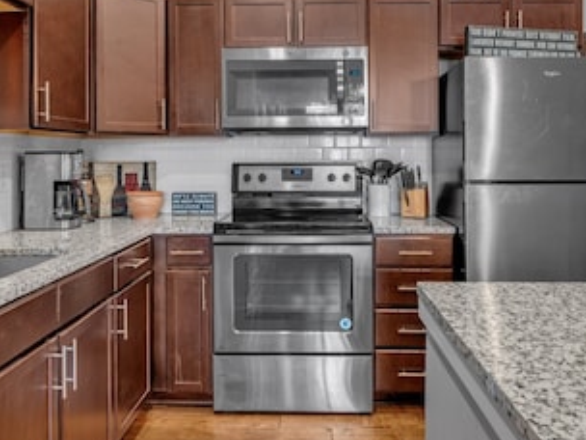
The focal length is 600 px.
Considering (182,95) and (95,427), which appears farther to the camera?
(182,95)

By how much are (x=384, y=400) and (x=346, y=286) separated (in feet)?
2.04

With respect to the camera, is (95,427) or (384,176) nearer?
(95,427)

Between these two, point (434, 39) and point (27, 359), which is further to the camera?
point (434, 39)

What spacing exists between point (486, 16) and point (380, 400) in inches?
81.7

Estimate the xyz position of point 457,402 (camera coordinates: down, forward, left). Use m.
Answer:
(0.34, 1.15, -0.31)

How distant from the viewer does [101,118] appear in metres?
2.95

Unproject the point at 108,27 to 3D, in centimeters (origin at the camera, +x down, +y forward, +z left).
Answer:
(-97, 294, 92)

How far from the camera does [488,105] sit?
107 inches

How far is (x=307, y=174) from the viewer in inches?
130

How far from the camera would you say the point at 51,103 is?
98.6 inches

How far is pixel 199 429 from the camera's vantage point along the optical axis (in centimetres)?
281

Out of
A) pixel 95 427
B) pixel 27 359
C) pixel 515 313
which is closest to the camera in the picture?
pixel 515 313

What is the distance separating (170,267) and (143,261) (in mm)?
173

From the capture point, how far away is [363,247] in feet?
9.45

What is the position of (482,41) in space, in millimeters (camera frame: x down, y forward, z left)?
(-888, 2871, -944)

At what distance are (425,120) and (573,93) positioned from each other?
0.75 meters

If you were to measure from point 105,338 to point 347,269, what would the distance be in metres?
1.15

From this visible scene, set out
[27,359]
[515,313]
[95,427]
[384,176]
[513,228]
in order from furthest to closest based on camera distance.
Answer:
[384,176] > [513,228] > [95,427] > [27,359] > [515,313]

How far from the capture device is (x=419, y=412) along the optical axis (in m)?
2.92

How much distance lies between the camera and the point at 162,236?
2.94 m

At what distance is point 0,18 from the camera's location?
93.2 inches

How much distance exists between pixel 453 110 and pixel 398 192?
0.66m
